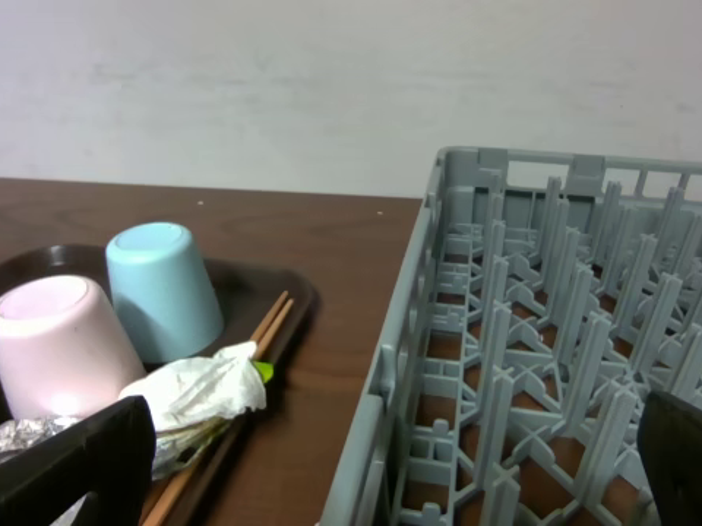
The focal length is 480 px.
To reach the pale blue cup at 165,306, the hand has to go left.
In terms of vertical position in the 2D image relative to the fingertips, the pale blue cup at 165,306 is further up.
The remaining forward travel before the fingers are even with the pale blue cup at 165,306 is 0.209 m.
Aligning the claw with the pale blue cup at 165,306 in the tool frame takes 0.160 m to the left and 0.091 m down.
